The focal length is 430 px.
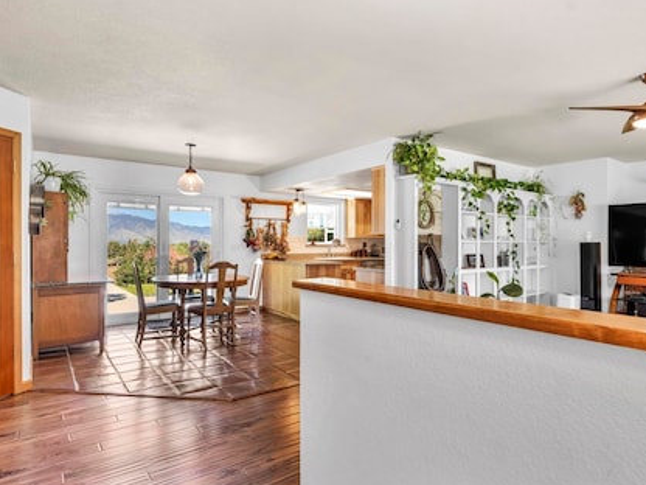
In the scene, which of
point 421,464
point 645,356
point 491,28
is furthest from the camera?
point 491,28

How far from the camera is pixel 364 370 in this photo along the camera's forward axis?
1492mm

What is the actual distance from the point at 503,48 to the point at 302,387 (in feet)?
7.32

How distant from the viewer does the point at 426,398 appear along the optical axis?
124 cm

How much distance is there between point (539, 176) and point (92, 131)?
18.7 ft

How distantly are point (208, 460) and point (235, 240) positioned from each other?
5.02 metres

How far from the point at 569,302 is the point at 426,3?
4.61m

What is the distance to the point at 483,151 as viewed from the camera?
509 centimetres

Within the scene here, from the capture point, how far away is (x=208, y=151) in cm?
562

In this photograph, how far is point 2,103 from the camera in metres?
3.58

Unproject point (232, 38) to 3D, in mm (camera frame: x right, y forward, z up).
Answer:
(-502, 2558, 1164)

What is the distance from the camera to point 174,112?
13.2ft

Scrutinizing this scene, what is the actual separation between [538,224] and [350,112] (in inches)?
139

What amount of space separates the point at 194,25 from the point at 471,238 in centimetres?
371

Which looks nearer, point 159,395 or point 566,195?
point 159,395

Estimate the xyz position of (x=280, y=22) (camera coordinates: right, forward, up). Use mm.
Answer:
(-212, 2347, 1163)

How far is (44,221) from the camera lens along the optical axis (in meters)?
4.35

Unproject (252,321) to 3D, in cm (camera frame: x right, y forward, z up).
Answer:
(-99, 637, -115)

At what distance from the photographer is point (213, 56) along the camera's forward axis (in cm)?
282

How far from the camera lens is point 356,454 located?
1.53m

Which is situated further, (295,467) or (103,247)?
(103,247)

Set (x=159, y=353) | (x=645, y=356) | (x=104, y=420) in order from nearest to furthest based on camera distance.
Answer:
(x=645, y=356)
(x=104, y=420)
(x=159, y=353)

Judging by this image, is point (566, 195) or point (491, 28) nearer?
point (491, 28)
